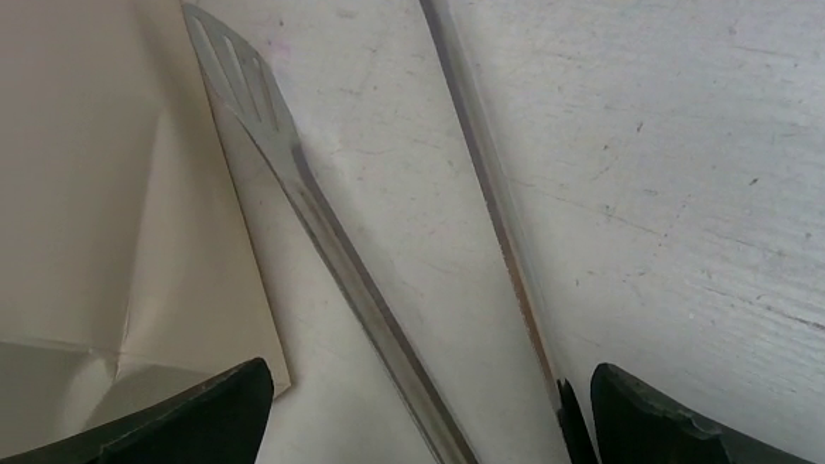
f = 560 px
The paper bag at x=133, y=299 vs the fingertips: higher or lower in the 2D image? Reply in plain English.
In the 2D image, the paper bag at x=133, y=299 appears higher than the fingertips.
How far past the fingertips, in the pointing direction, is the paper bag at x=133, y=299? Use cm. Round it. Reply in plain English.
The remaining forward travel before the fingers are even with the paper bag at x=133, y=299 is 2 cm.
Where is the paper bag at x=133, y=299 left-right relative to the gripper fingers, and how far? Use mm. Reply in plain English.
The TCP must translate sideways to align with the paper bag at x=133, y=299, by 85 mm left.
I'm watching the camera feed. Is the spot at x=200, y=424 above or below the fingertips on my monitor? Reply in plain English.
In the image, the spot at x=200, y=424 is below the fingertips.
